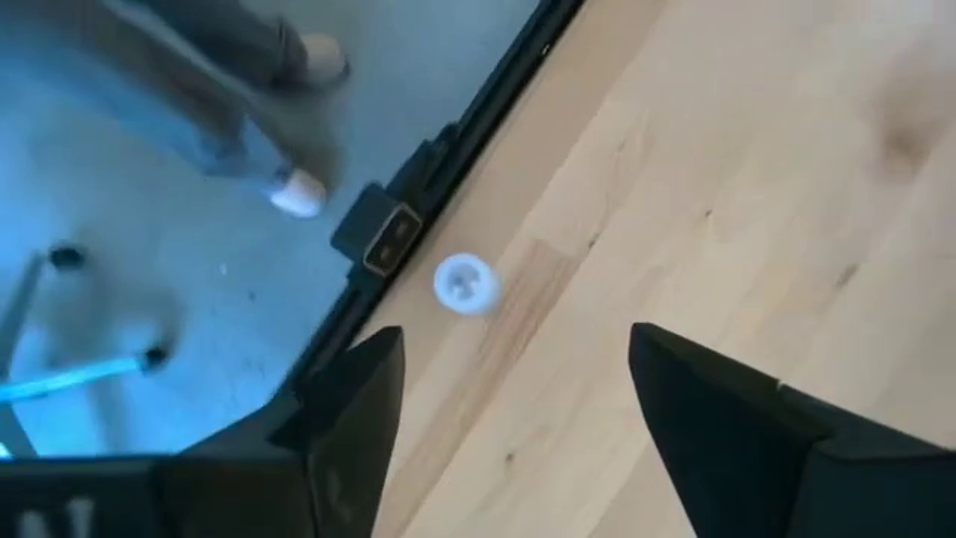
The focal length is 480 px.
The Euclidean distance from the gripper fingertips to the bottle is 15.9cm.
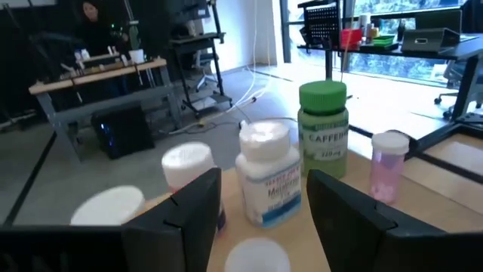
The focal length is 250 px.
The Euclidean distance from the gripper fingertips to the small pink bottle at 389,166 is 14.4cm.
